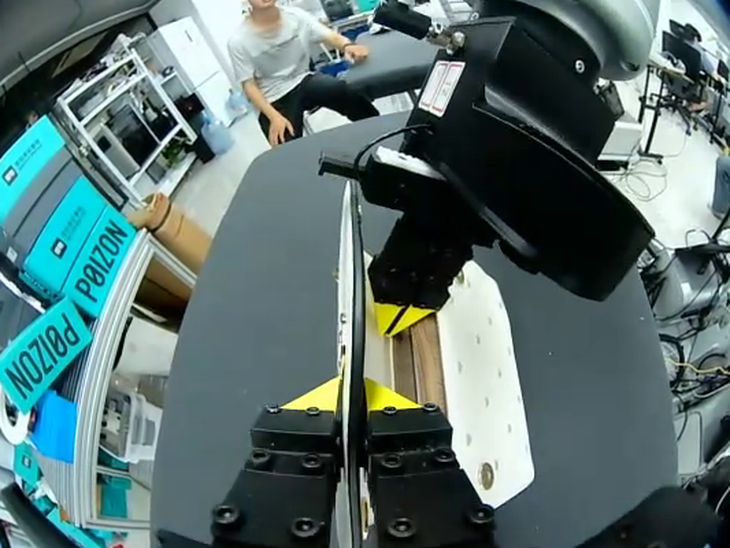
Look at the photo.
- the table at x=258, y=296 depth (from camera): 15.9in.
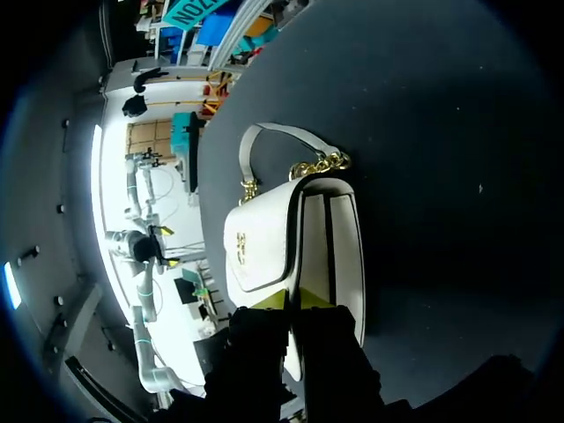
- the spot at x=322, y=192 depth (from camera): 4.8in.
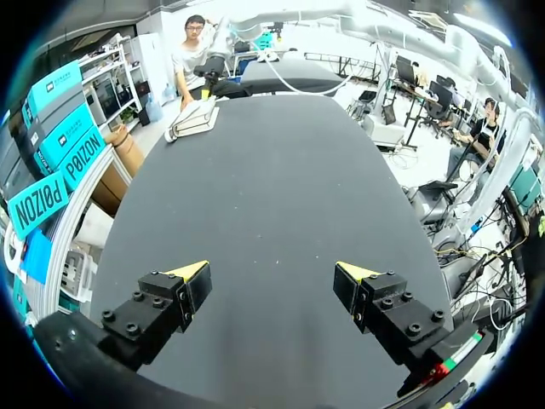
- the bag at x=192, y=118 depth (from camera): 19.0in.
